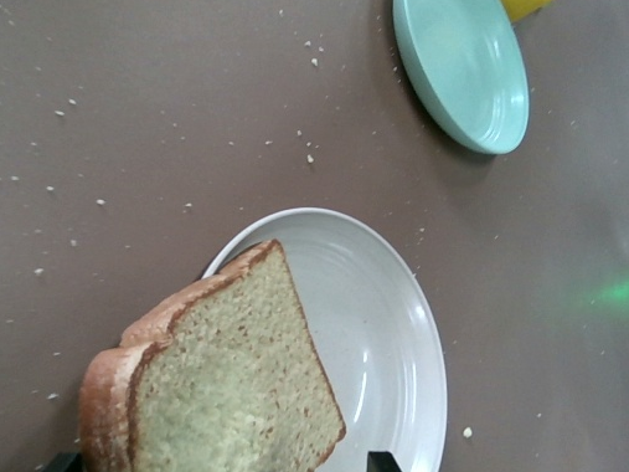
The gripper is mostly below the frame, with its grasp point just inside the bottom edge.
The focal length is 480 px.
gripper centering move for the slice (inches; positive means right and down) = [-0.3, -0.3]
TCP to the slice along tool axis (inches) = 0.9
